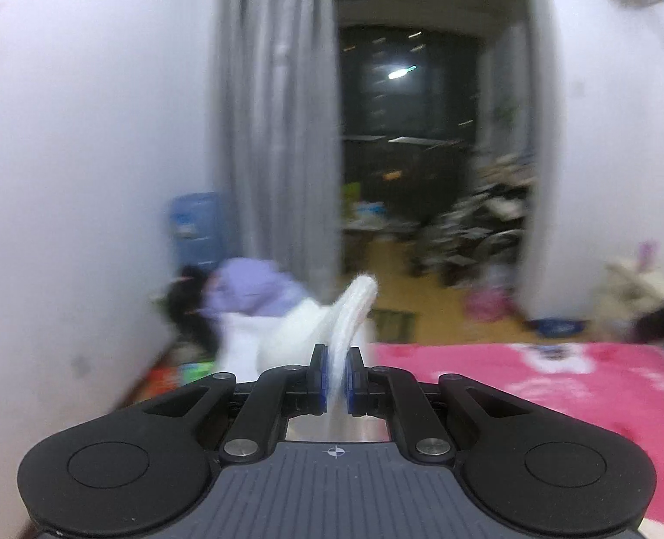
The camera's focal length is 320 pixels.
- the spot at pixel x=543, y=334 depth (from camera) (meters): 1.53
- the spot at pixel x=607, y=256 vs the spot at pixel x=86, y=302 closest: spot at pixel x=86, y=302
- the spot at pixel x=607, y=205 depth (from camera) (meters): 1.29
